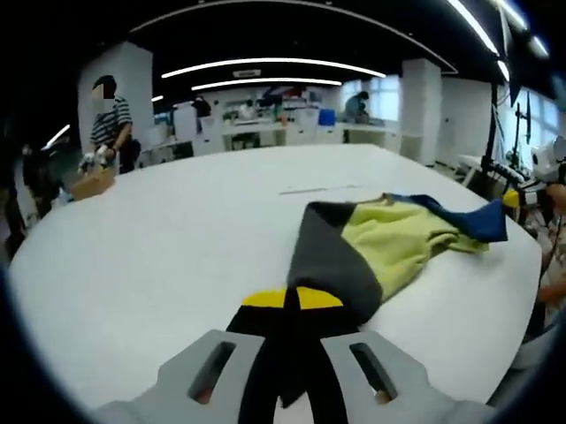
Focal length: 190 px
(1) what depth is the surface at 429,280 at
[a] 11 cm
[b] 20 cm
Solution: b
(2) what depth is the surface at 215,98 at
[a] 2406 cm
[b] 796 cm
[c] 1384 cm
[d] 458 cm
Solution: d
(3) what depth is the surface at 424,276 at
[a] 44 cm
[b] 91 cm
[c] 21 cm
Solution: c
